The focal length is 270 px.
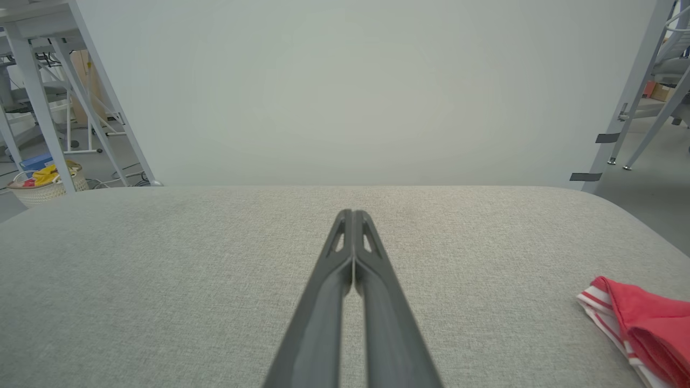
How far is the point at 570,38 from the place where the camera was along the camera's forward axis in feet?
1.51

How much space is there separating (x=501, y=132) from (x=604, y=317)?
0.45 metres

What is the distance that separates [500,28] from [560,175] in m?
0.36

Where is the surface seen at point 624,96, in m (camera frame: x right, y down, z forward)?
(0.552, -0.191, 0.492)

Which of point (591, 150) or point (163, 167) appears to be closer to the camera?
point (591, 150)

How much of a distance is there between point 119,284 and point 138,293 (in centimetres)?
3.4

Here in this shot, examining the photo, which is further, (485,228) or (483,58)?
(483,58)

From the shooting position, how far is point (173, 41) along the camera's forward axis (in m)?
0.58

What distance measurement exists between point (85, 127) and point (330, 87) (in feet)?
9.17

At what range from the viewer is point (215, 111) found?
2.159 feet

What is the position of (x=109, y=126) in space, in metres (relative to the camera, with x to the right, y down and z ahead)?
(-2.163, -0.614, 2.357)

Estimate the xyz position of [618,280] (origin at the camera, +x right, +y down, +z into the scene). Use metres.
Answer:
(0.272, 0.086, 0.249)

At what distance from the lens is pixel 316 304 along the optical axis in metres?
0.06

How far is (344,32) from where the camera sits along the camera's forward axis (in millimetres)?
519

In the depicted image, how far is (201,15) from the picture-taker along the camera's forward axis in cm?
54.4

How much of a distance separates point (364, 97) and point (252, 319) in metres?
0.49

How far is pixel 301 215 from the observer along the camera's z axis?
36.9 centimetres

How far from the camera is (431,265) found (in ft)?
0.91

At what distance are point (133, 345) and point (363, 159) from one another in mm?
540

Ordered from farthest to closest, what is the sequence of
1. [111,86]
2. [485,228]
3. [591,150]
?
[111,86]
[591,150]
[485,228]

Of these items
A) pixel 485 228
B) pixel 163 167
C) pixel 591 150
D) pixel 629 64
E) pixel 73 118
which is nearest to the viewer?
pixel 485 228

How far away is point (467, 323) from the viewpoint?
0.22 meters

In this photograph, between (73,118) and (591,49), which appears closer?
(591,49)
